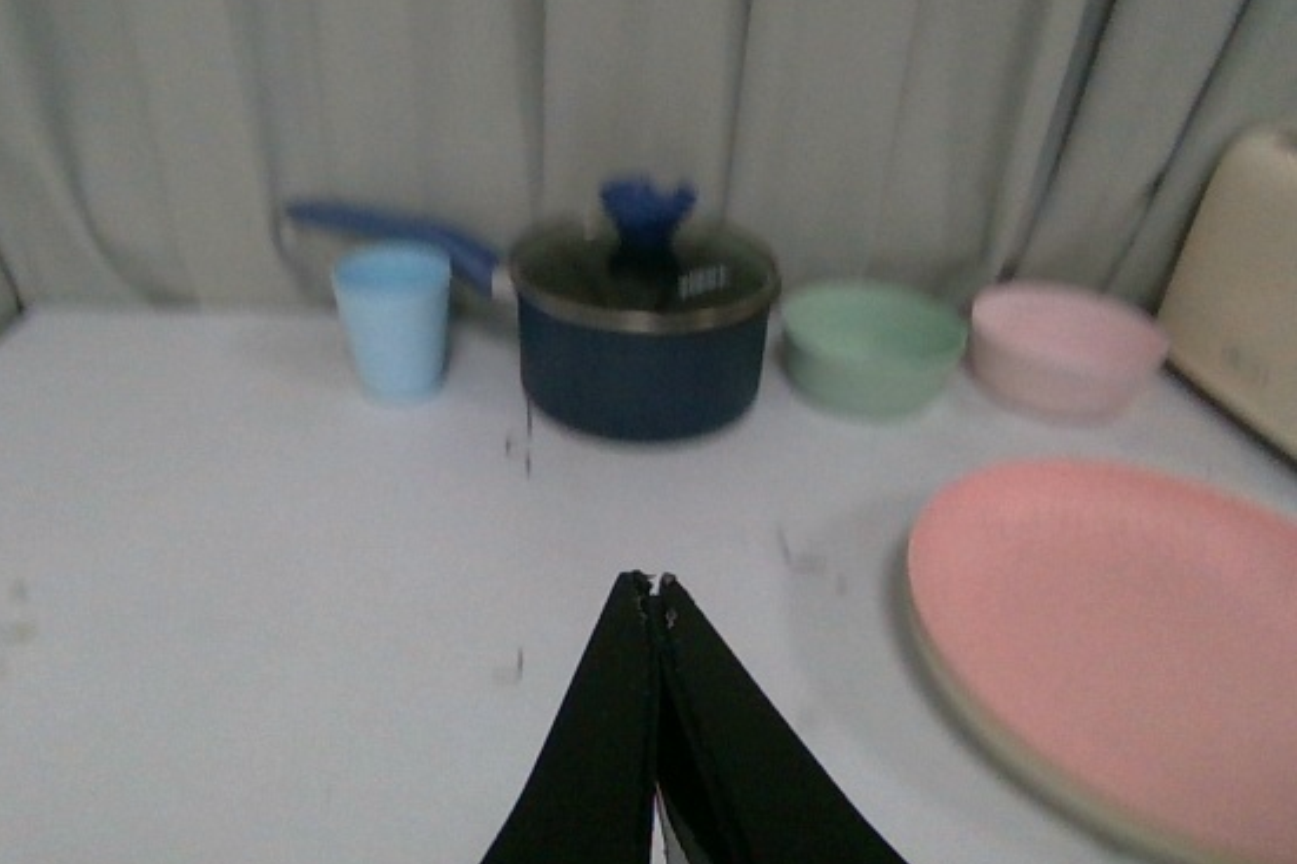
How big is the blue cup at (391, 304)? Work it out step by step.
Real size ≈ 10.6 cm
Edges: (391, 243), (391, 401)
Apparent size = 401 − 243 = 158 px
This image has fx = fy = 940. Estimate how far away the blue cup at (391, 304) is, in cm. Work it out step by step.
Depth = focal length × real size ÷ apparent size = 940 × 10.6 ÷ 158 = 63.1 cm
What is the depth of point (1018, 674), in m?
0.410
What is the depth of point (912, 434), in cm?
59.8
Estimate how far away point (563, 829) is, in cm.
6.5
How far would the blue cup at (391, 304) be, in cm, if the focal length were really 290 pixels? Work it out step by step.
Depth = focal length × real size ÷ apparent size = 290 × 10.6 ÷ 158 = 19.5 cm
